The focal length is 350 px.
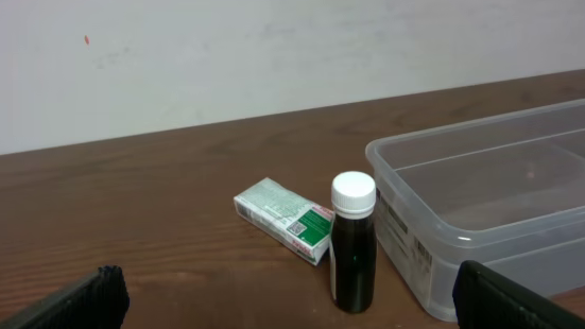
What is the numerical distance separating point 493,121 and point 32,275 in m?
0.477

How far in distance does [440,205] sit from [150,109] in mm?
475

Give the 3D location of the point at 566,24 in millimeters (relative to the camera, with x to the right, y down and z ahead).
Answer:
(500, -255, 634)

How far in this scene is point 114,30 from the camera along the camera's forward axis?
512 mm

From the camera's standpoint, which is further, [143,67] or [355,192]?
[143,67]

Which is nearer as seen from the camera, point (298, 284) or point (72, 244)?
point (298, 284)

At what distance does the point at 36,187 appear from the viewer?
480 millimetres

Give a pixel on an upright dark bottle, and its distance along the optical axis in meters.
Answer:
(353, 244), 0.241 meters

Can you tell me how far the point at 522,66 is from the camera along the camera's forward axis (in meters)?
0.661

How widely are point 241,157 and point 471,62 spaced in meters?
0.462

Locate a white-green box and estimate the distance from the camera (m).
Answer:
[285,219], 0.333 m

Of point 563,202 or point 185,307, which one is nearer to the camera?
point 185,307

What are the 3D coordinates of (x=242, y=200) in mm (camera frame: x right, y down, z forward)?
(-54, 38, 370)

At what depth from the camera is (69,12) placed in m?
0.490

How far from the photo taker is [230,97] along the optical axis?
0.595m

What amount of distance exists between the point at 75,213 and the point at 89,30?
282 mm

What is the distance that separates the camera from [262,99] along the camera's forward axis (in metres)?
0.606

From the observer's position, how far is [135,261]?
1.115 ft

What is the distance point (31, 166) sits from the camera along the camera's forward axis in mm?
537
